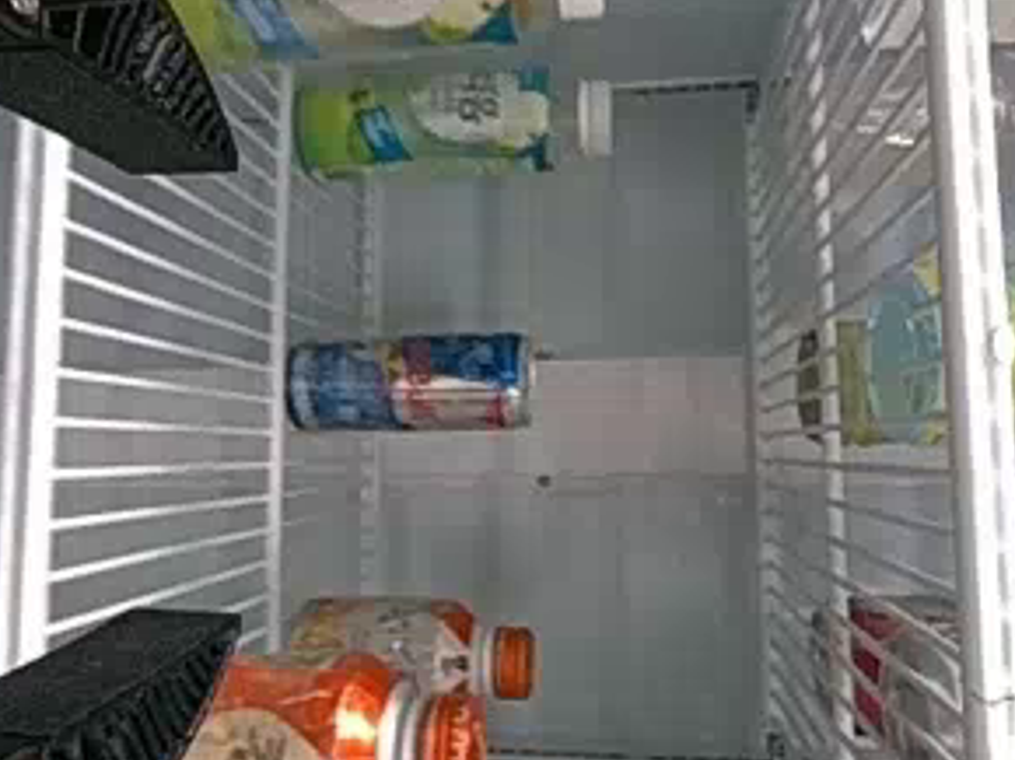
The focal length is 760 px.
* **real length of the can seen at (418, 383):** 5.1 inches
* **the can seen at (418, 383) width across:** 1.9 inches
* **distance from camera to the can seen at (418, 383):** 15.5 inches
